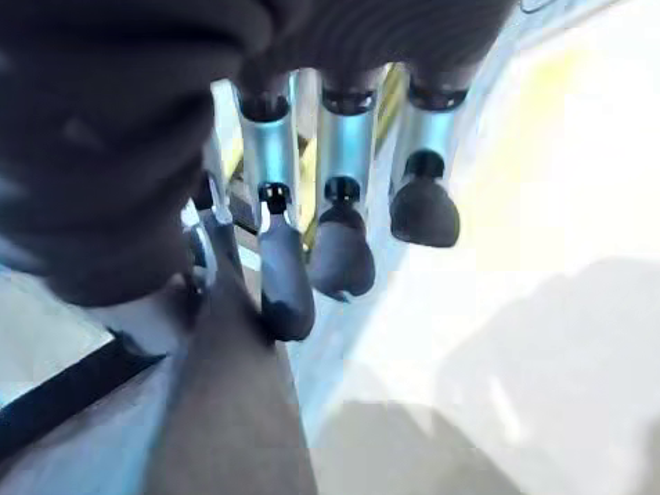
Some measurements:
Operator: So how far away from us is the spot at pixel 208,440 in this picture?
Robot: Roughly 6.7 cm
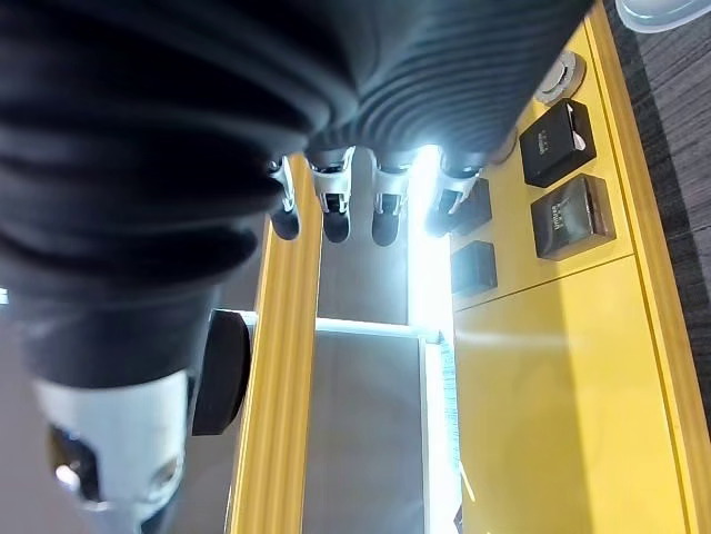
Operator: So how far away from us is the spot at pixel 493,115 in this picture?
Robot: Roughly 8.5 cm
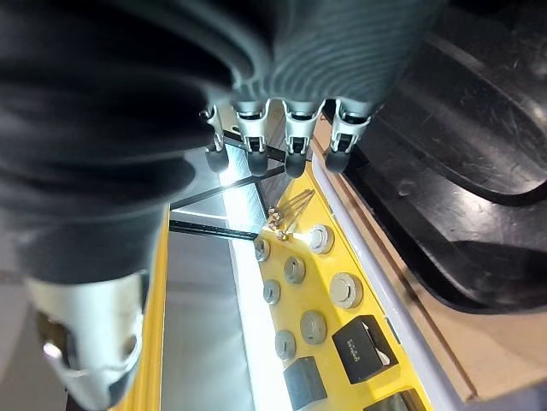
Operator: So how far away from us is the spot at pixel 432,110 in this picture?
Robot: Roughly 19.7 cm
